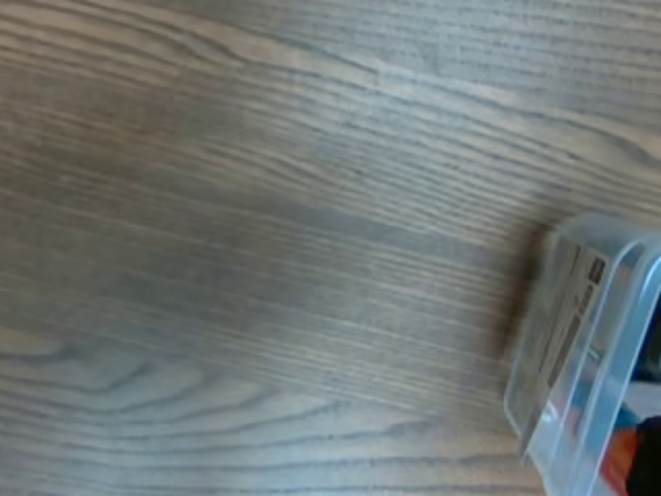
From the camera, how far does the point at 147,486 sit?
0.34m

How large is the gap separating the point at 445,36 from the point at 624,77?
8.7 centimetres

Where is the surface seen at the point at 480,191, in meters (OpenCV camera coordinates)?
(0.070, -0.027, 0.317)

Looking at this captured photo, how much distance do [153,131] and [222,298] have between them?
0.275 ft

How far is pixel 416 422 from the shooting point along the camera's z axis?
341 mm

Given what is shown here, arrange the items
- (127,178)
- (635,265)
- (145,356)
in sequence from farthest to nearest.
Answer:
(145,356)
(127,178)
(635,265)

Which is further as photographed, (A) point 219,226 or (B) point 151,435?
(B) point 151,435

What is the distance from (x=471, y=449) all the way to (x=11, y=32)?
0.967ft

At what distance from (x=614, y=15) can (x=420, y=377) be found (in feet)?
0.63

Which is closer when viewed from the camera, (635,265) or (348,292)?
(635,265)

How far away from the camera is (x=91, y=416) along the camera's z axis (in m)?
0.33

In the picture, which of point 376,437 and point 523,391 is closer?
point 523,391

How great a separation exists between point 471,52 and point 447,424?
0.595ft

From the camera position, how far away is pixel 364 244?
1.043 ft

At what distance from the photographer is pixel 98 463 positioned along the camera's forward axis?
0.33m

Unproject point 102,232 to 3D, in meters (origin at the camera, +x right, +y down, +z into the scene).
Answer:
(-0.105, -0.007, 0.307)

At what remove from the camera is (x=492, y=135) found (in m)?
0.31

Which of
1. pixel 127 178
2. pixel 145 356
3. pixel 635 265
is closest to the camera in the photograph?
pixel 635 265

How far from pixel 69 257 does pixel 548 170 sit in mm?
227

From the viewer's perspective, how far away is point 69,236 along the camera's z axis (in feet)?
1.00

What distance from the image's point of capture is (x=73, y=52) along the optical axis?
28.7 cm

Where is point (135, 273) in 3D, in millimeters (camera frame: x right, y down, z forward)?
(-91, 12, 312)

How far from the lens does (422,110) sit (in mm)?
306
